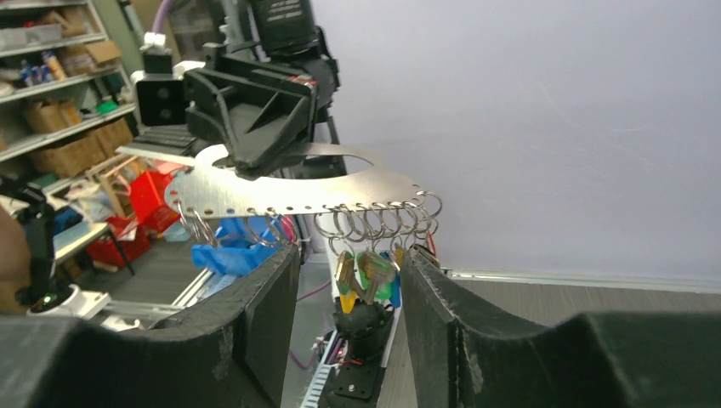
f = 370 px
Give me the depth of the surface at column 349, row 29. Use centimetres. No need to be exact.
About 70 cm

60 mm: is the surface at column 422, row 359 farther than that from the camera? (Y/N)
Y

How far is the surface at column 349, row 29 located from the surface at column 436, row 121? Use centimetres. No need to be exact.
About 25 cm

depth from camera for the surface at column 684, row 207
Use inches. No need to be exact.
About 27 in

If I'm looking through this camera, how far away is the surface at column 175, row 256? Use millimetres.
About 2697 mm

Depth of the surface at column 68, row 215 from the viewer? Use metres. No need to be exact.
About 2.43 m

